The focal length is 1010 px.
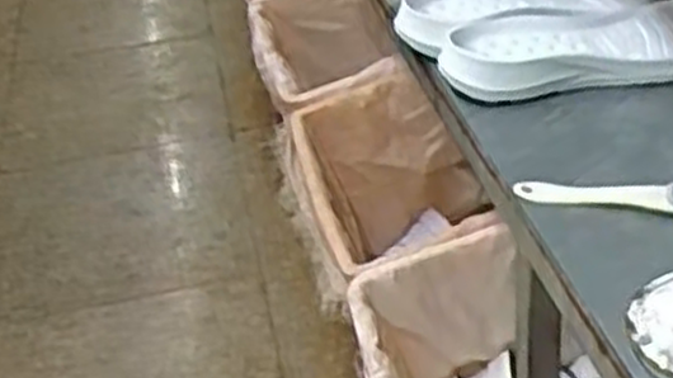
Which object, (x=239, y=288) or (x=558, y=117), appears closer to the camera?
(x=558, y=117)

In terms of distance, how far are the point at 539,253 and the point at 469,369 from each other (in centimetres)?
79.1

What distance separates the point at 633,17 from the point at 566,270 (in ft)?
1.148

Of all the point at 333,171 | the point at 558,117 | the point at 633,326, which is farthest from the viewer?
the point at 333,171

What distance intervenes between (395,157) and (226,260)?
0.640 meters

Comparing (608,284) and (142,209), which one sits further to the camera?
(142,209)

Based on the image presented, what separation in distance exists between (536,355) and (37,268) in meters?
1.698

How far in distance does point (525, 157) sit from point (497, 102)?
74 mm

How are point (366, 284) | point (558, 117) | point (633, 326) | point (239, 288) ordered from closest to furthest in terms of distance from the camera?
point (633, 326)
point (558, 117)
point (366, 284)
point (239, 288)

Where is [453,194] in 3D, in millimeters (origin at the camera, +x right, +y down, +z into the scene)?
(218, 11, 1855)

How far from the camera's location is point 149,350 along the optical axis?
209.9cm

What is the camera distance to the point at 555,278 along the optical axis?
733 millimetres

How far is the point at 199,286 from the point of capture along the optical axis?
221.3 cm

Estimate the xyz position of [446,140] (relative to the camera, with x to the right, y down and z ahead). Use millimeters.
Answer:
(194, -86, 1769)

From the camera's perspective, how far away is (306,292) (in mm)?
2254

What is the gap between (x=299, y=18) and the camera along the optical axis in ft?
7.076

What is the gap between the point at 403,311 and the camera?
1438mm

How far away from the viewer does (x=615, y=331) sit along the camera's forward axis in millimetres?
648

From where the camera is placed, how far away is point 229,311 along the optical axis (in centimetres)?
214.6

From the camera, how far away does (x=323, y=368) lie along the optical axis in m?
2.021

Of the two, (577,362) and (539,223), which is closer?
(539,223)

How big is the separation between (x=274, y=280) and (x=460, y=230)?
0.925m

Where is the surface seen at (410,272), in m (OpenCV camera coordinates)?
(0.105, 0.117, 1.407)
